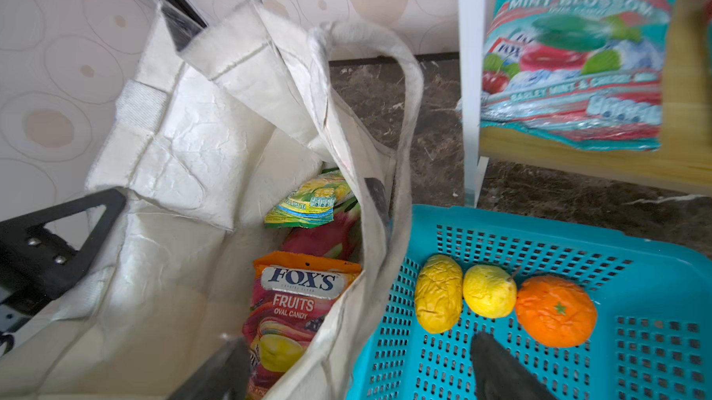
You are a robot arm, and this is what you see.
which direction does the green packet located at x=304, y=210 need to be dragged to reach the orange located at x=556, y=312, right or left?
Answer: right
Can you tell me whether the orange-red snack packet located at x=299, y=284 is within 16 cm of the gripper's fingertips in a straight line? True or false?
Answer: false
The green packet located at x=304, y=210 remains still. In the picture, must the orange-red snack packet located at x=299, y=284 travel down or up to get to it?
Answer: up
